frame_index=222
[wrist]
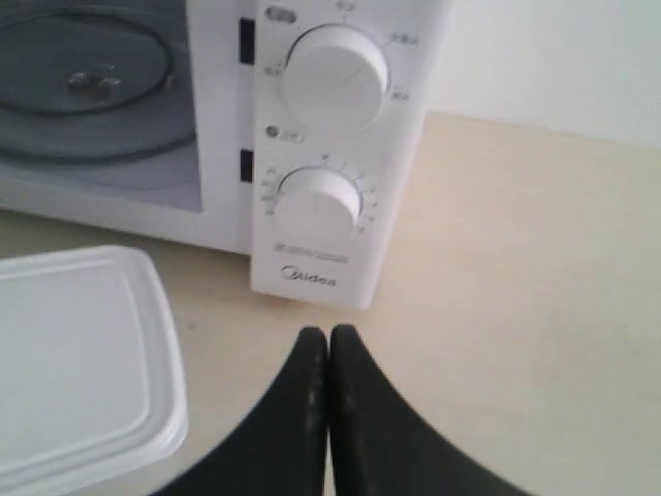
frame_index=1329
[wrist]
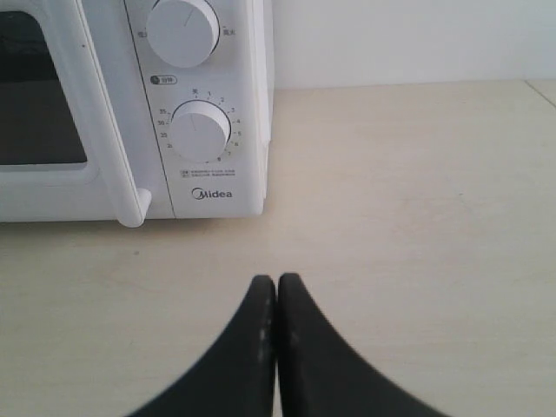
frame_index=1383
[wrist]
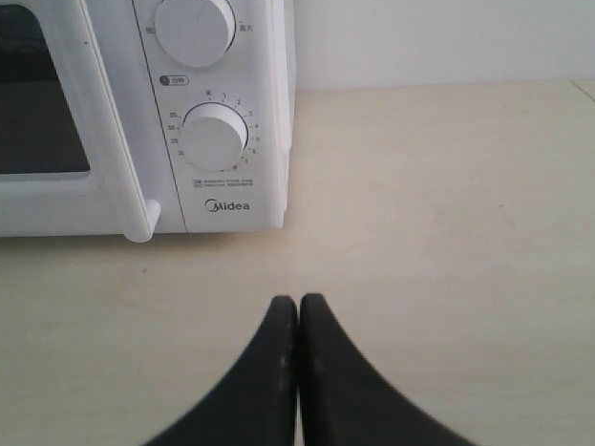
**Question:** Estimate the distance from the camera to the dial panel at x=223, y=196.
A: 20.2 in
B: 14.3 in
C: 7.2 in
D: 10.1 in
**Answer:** B: 14.3 in

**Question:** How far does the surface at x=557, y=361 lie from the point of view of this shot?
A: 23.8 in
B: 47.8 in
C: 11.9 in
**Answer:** C: 11.9 in

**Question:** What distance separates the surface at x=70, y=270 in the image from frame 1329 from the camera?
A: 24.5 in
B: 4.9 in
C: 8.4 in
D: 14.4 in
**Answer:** D: 14.4 in

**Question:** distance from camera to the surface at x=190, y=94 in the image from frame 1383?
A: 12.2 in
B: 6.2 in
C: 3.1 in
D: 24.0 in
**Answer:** A: 12.2 in

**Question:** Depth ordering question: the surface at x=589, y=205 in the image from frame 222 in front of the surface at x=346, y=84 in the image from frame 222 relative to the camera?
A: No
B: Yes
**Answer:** A: No

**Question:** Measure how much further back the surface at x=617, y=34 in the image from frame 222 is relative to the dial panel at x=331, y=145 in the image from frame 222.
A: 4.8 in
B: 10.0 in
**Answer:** B: 10.0 in

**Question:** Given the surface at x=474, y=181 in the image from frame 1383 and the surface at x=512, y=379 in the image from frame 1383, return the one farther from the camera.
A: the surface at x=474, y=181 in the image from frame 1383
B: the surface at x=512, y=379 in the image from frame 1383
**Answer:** A: the surface at x=474, y=181 in the image from frame 1383

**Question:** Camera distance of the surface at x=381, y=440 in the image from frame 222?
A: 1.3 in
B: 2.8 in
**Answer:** B: 2.8 in

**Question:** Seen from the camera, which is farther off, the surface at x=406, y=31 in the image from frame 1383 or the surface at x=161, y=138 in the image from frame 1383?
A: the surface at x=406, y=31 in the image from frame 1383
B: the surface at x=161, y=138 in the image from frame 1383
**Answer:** A: the surface at x=406, y=31 in the image from frame 1383

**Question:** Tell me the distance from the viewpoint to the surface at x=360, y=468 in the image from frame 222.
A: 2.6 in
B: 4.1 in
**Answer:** A: 2.6 in

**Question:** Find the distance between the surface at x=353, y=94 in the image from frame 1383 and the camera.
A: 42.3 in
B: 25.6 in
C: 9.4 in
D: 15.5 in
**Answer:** B: 25.6 in

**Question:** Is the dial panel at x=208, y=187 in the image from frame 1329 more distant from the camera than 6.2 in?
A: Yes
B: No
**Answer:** A: Yes

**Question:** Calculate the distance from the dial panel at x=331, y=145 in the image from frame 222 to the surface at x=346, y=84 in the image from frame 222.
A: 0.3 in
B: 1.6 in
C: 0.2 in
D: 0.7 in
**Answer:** B: 1.6 in

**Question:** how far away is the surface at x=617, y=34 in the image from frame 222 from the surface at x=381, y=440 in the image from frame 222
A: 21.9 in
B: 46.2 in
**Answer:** A: 21.9 in

